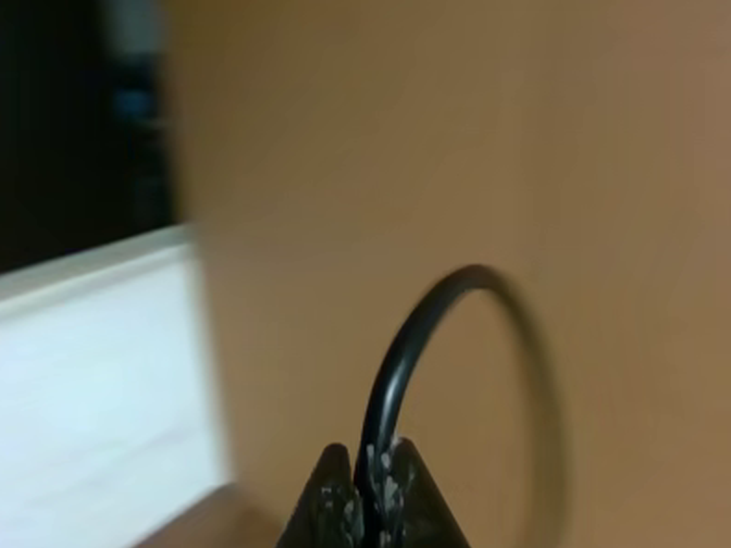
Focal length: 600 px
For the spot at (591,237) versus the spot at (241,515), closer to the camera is the spot at (591,237).
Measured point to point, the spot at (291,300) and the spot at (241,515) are fifteen inches apart.
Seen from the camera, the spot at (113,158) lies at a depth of seventy-eight inches.
